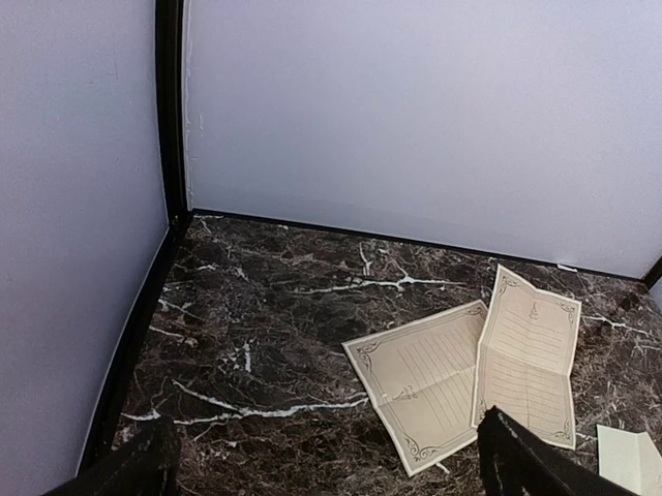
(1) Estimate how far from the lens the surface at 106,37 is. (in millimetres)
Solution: Roughly 268 millimetres.
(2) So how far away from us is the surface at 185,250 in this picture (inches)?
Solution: The surface at 185,250 sits about 19.9 inches away.
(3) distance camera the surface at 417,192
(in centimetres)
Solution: Around 57.5 centimetres.
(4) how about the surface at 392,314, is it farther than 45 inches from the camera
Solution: no
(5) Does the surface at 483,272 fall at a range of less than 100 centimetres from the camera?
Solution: yes
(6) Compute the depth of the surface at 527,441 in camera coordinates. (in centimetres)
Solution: 6.9 centimetres or so.
